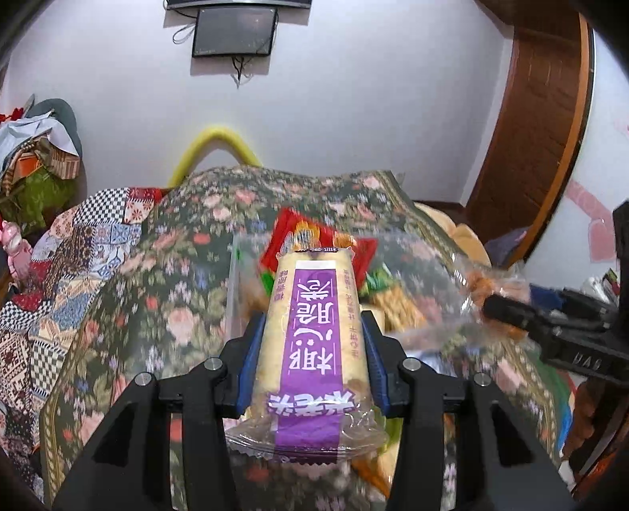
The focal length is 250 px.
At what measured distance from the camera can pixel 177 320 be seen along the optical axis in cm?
25.6

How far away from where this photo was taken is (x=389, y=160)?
1.591 metres

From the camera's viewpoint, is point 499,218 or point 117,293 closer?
point 117,293

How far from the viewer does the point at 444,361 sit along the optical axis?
0.816ft

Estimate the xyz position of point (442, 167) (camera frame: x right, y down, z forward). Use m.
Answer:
(1.065, -0.733, 1.760)

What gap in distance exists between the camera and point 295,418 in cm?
7.1

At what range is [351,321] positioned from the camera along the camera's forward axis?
0.103m

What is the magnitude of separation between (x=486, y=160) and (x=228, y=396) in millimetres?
2392

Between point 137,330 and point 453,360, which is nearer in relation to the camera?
point 137,330

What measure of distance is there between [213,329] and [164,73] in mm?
1323

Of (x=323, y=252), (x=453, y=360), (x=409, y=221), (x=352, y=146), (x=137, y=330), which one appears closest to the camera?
(x=323, y=252)

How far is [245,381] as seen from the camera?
74 mm

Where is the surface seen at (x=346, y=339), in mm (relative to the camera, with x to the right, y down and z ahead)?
(13, 34, 95)

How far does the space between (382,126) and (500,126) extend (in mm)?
1171

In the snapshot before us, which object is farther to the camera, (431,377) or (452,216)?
(452,216)

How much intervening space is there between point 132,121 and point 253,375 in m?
1.476

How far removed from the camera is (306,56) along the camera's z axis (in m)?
0.990

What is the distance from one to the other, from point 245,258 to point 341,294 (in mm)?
166

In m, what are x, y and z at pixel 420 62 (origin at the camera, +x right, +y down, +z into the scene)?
(0.691, -1.261, 1.114)

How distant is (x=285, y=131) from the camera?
1.265m

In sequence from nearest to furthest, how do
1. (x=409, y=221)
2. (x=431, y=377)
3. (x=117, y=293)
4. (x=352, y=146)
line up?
1. (x=431, y=377)
2. (x=117, y=293)
3. (x=409, y=221)
4. (x=352, y=146)

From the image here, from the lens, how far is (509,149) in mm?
1409

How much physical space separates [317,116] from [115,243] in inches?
47.21
